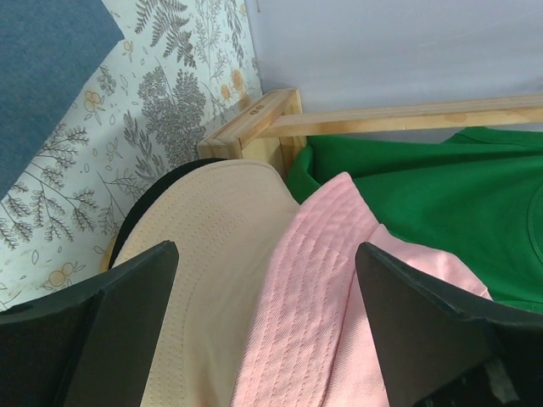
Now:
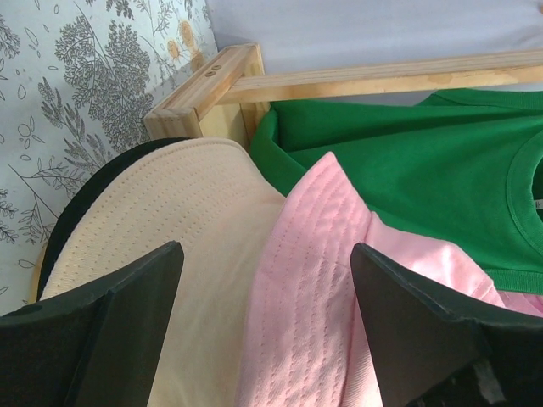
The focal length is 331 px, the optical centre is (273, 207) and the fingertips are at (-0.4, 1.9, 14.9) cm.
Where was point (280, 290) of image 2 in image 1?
[290, 267]
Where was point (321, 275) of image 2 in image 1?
[325, 259]
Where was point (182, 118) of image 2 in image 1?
[228, 146]
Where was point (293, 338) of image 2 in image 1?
[297, 300]
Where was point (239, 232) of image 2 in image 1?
[266, 231]
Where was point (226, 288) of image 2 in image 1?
[252, 270]
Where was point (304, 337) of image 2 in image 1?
[306, 301]
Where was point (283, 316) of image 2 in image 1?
[291, 285]
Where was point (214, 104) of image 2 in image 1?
[255, 137]
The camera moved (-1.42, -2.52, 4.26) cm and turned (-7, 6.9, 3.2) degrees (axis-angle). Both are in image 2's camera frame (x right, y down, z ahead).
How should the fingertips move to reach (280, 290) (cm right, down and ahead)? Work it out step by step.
Match in image 1: (290, 267)
Lens distortion: small
Corrected for the turn = (290, 267) rotated by (7, -6.9, -3.2) degrees = (252, 226)
Disparity in y = 226 - 290 = -64 px
Pixels from centre = 226 - 207 = 19 px
Depth = (focal length * move down - pixels from centre * move ahead) / disparity = (331 * (-2.52) - 19 * 4.26) / (-64) = (-834.12 - 80.94) / (-64) = -915.06 / (-64) = 14.3 cm
Right of the camera = (x - centre x) * depth / focal length = (280 - 273) * 14.3 / 331 = 0.3 cm
Down from the camera = (y - centre y) * depth / focal length = (290 - 207) * 14.3 / 331 = 3.6 cm
Offset = (right, down, depth) - fingertips = (0.3, 3.6, 14.3) - (-0.4, 1.9, 14.9) = (0.7, 1.7, -0.6) cm
Between the fingers? yes
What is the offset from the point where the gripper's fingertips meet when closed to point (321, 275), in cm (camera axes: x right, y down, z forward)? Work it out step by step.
Match in image 1: (325, 259)
Lens distortion: small
Corrected for the turn = (325, 259) rotated by (7, -6.9, -3.2) degrees = (286, 216)
Disparity in y = 216 - 275 = -59 px
Pixels from centre = 216 - 207 = 9 px
Depth = (focal length * move down - pixels from centre * move ahead) / disparity = (331 * (-2.52) - 9 * 4.26) / (-59) = (-834.12 - 38.34) / (-59) = -872.46 / (-59) = 14.8 cm
Right of the camera = (x - centre x) * depth / focal length = (321 - 273) * 14.8 / 331 = 2.1 cm
Down from the camera = (y - centre y) * depth / focal length = (275 - 207) * 14.8 / 331 = 3.0 cm
Offset = (right, down, depth) - fingertips = (2.1, 3.0, 14.8) - (-0.4, 1.9, 14.9) = (2.5, 1.1, -0.1) cm
Between the fingers? maybe
